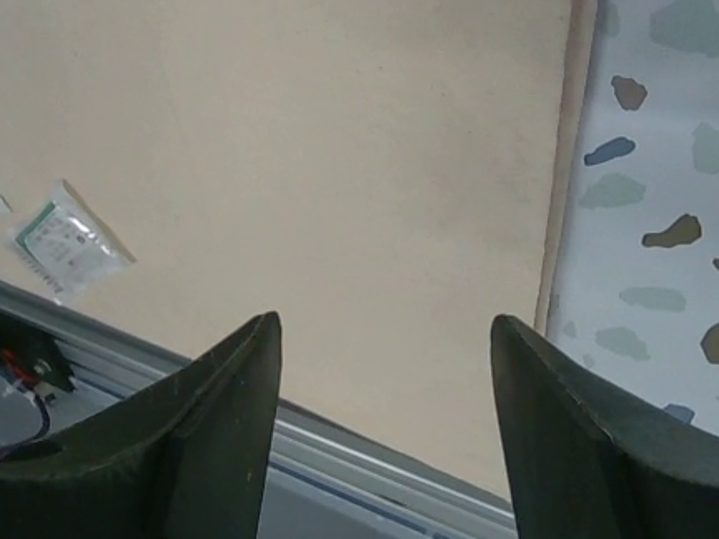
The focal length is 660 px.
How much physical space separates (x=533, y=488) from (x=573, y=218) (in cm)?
12.4

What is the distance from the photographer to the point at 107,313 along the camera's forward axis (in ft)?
1.424

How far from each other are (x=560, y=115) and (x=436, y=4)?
1.83 inches

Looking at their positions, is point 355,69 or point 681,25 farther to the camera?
point 355,69

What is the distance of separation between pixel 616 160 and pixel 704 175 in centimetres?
2.4

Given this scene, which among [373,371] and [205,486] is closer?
[205,486]

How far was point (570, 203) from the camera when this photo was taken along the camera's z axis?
0.679ft

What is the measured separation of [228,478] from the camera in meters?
0.103

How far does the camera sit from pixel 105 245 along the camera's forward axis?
36.9 cm

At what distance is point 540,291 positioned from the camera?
0.232 metres

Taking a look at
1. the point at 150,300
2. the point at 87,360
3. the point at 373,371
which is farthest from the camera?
the point at 87,360

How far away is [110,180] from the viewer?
32.6 cm

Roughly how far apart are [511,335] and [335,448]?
30.3 cm

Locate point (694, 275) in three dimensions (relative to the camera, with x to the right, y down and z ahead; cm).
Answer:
(10.6, 0.2, 20.1)

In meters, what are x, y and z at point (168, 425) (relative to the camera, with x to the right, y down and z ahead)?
(-0.024, 0.020, 0.085)

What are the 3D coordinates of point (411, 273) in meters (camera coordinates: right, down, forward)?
(0.021, 0.002, 0.259)

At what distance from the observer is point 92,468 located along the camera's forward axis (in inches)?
2.53

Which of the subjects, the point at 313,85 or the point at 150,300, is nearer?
the point at 313,85

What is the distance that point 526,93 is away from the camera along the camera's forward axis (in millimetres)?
182

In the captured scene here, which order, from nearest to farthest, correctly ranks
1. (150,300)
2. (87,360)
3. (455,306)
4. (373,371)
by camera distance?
1. (455,306)
2. (373,371)
3. (150,300)
4. (87,360)

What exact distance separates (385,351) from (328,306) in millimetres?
33

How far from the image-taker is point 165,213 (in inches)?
12.65

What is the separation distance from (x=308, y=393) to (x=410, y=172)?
17.6 cm
